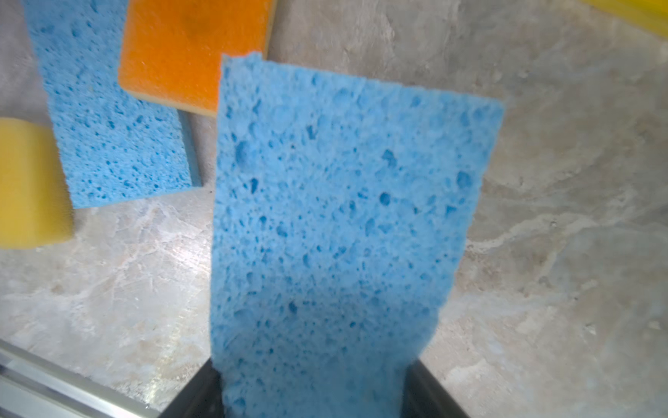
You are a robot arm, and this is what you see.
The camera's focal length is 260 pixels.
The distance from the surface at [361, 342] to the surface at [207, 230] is 130 mm.
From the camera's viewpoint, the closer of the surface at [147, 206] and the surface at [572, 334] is the surface at [147, 206].
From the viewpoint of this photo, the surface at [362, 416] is 84 mm away.
